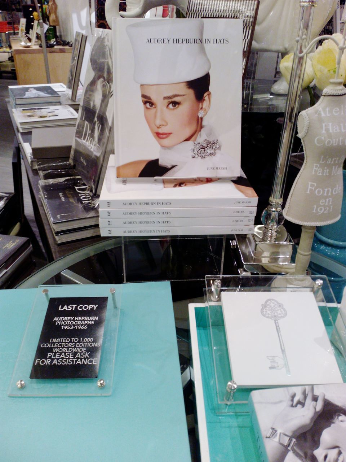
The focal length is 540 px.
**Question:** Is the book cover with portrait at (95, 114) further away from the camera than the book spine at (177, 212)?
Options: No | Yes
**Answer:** Yes

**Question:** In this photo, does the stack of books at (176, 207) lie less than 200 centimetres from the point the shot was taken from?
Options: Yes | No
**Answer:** Yes

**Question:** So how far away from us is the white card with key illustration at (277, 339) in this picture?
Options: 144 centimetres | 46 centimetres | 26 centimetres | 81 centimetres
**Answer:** 81 centimetres

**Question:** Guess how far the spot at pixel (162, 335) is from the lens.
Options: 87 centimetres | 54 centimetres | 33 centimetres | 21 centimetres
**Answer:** 87 centimetres

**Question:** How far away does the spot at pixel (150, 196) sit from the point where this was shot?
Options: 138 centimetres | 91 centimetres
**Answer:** 91 centimetres

